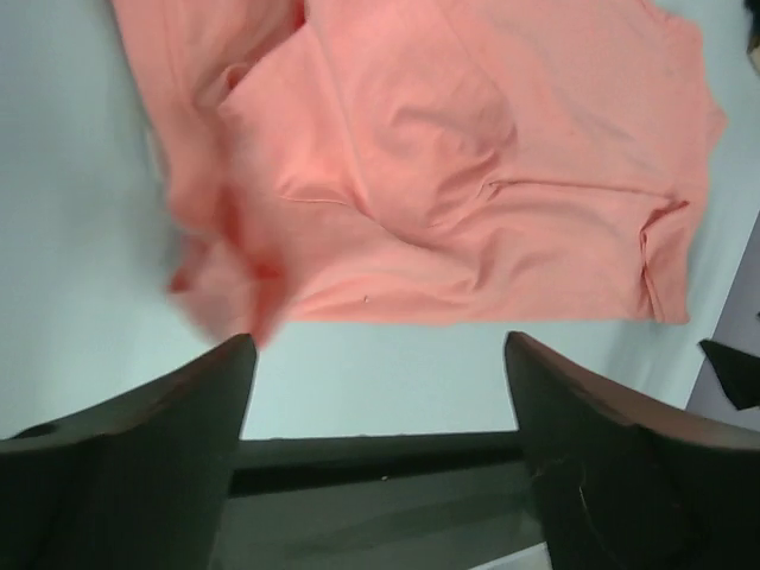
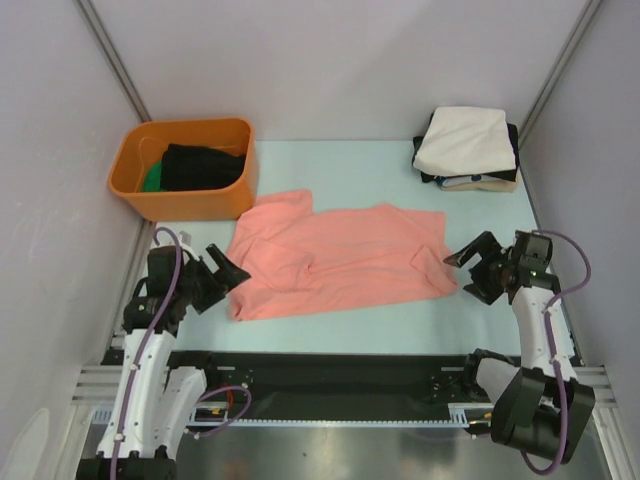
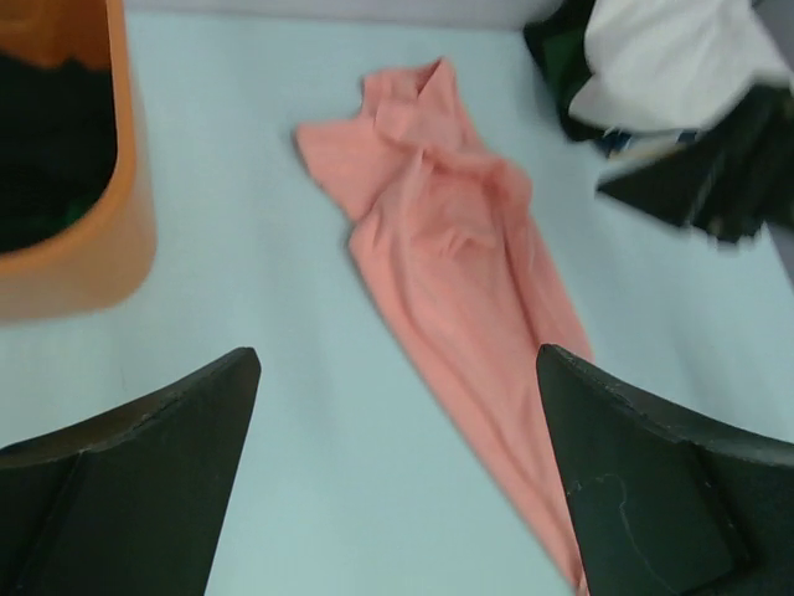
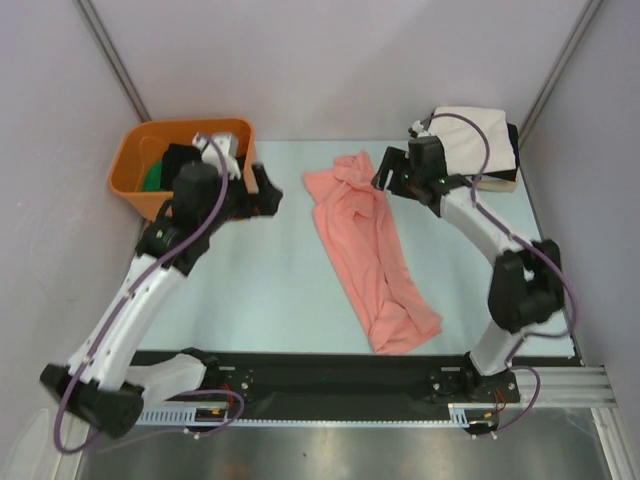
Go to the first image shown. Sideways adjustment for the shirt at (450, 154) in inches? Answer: 1.9 in right, more or less.
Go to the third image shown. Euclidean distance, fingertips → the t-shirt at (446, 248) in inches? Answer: Estimated at 14.9 in.
